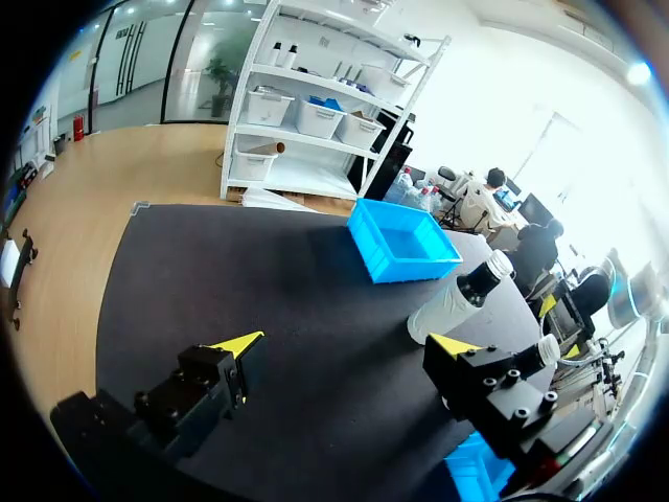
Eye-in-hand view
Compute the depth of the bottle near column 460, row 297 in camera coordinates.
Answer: Roughly 0.276 m
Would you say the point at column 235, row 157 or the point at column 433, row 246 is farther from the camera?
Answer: The point at column 235, row 157
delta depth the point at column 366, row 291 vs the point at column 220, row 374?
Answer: Roughly 0.320 m
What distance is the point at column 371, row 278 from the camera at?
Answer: Roughly 0.407 m
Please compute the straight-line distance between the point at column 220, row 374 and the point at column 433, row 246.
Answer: Roughly 0.541 m
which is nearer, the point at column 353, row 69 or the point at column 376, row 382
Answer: The point at column 376, row 382
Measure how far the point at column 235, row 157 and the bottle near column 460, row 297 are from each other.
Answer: Roughly 1.512 m
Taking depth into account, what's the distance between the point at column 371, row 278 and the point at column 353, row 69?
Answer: Roughly 1.669 m
